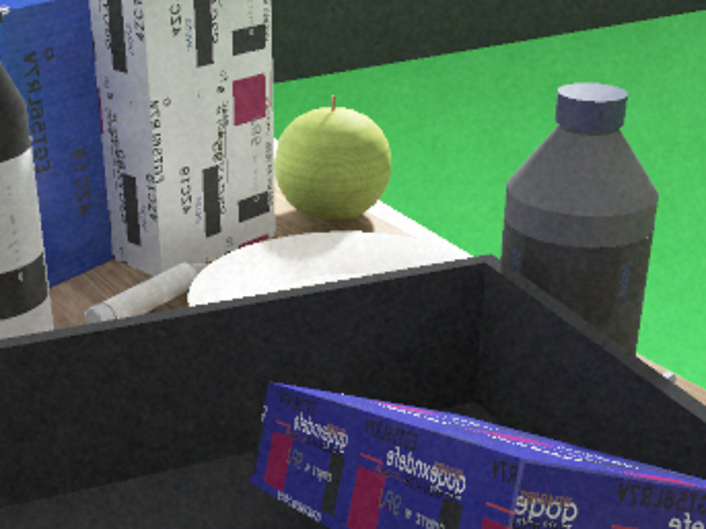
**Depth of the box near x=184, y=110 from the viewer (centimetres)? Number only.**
64.3

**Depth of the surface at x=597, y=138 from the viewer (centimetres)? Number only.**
49.6

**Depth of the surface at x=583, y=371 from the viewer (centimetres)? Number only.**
44.9

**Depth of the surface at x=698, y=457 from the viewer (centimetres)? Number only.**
39.1

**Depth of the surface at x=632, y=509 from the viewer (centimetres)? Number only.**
28.3

